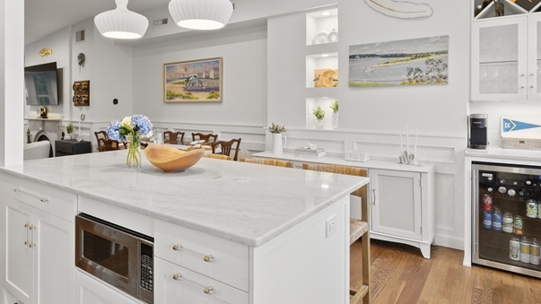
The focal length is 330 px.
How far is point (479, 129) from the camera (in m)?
2.986
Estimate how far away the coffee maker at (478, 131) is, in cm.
304.5
